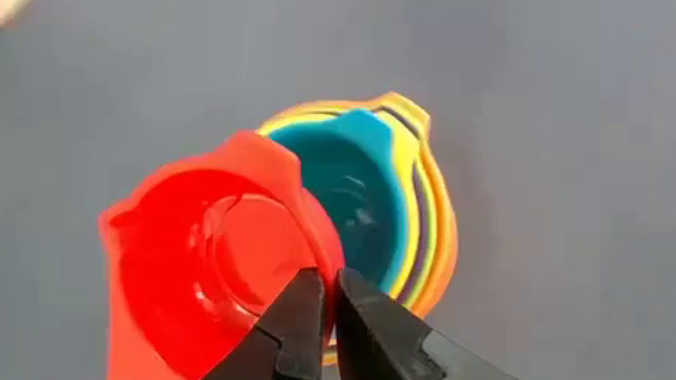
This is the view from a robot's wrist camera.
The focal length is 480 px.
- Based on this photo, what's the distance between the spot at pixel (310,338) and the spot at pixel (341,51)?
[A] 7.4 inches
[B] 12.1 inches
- A
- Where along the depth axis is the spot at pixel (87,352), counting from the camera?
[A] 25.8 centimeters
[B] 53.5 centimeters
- A
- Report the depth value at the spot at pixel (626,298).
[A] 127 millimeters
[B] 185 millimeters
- B
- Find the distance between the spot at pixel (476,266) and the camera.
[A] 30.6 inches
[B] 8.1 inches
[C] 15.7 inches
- B
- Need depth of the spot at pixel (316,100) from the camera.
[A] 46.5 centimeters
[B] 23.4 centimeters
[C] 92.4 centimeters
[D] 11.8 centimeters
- B
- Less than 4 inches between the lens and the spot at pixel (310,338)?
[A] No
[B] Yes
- B
